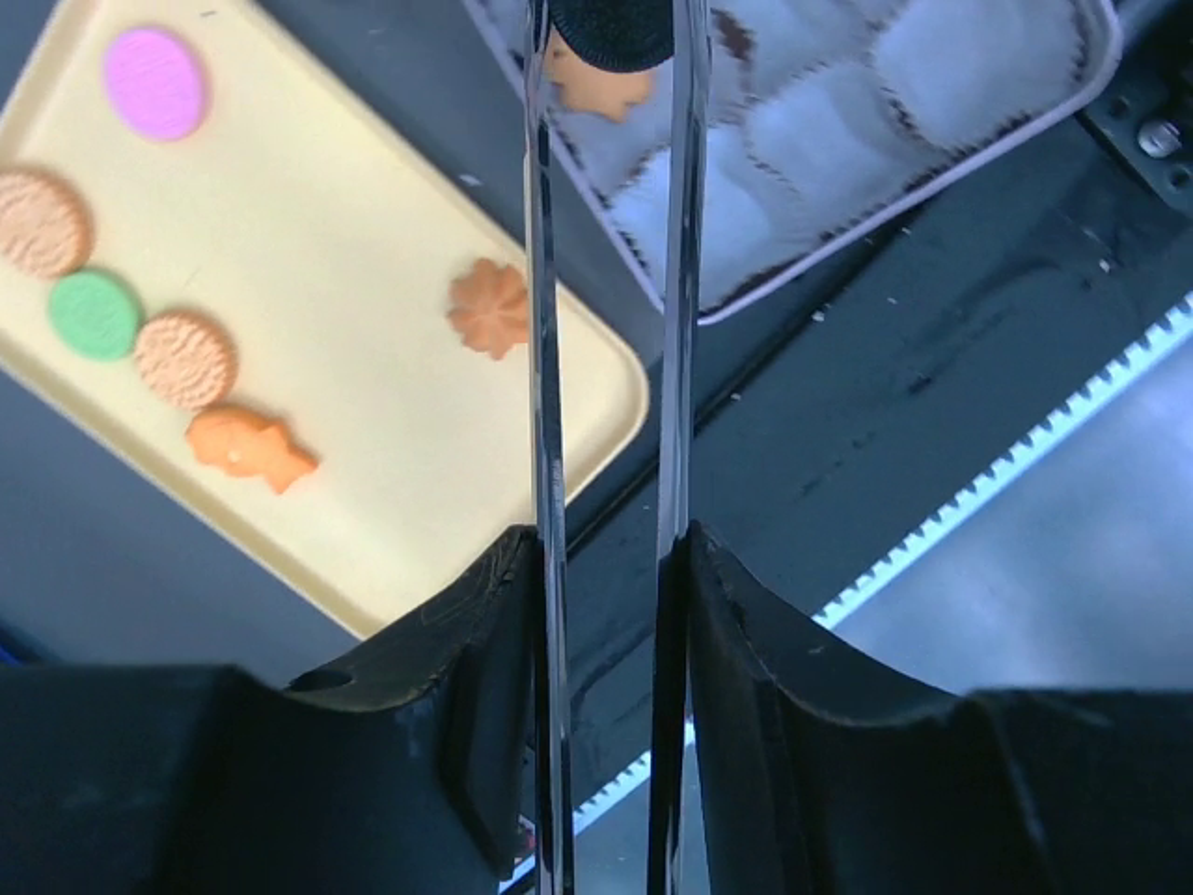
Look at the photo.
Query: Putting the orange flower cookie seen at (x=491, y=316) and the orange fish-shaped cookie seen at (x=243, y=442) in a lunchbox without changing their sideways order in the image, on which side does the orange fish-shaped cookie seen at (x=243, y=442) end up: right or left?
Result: left
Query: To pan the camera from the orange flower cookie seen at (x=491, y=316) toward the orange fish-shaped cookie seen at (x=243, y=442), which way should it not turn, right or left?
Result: right
